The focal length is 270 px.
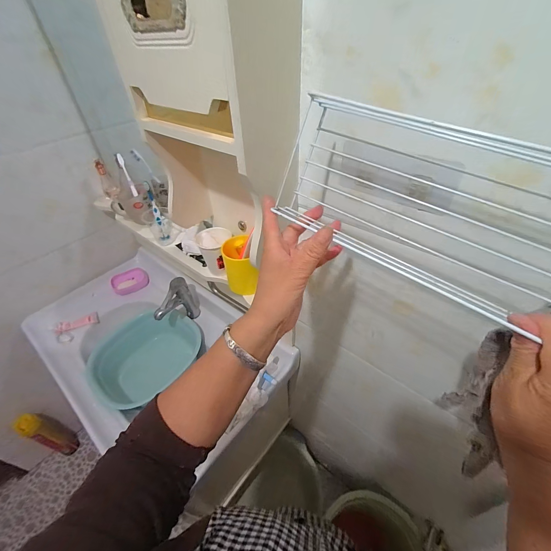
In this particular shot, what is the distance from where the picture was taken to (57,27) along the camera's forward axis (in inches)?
26.92

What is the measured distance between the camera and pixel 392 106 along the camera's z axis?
285 mm

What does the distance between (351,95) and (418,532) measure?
109.6 cm

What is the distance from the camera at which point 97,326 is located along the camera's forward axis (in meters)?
0.916

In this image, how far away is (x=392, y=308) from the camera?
0.451m

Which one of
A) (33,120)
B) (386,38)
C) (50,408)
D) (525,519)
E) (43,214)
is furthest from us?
(50,408)

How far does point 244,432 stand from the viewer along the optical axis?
34.43 inches

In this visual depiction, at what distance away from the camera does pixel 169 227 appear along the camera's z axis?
757 millimetres

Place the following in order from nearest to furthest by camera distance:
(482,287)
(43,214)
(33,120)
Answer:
(482,287) → (33,120) → (43,214)

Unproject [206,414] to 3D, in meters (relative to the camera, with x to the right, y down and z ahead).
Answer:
(-0.071, 0.143, 0.282)

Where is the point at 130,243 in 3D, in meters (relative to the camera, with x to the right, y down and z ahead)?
(-0.577, -0.126, 1.090)

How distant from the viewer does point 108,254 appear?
3.475 ft

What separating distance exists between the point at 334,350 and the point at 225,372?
40.9cm

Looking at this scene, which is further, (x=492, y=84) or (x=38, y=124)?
(x=38, y=124)

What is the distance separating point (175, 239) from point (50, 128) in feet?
1.684

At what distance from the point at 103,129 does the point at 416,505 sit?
56.76 inches

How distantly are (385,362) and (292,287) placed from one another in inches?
14.10

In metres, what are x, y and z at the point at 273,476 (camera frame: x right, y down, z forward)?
(-0.009, 0.815, 1.110)

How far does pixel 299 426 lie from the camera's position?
1.068 metres

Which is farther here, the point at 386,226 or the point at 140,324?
the point at 140,324

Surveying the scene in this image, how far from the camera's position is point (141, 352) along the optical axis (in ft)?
2.975

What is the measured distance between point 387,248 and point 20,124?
0.975 metres

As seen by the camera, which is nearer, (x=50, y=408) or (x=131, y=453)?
(x=131, y=453)
